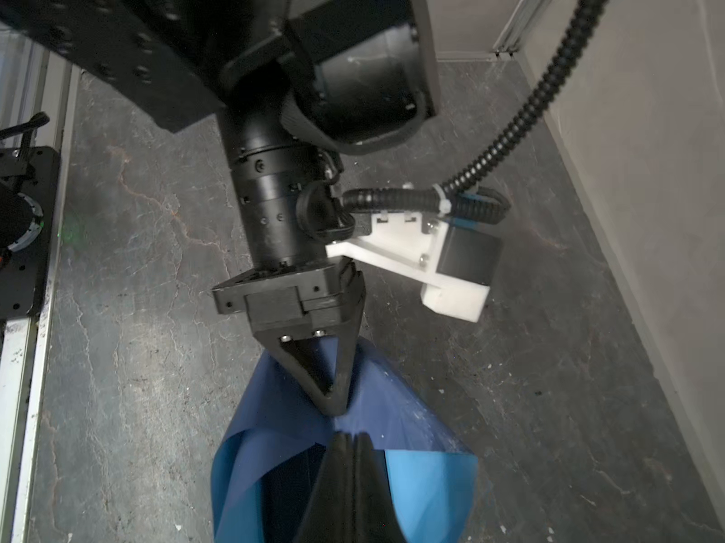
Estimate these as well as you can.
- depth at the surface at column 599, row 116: 18.8 inches
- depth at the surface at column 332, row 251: 6.7 inches
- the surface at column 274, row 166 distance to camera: 6.0 inches
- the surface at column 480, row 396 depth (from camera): 14.2 inches
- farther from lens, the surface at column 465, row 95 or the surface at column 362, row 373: the surface at column 465, row 95
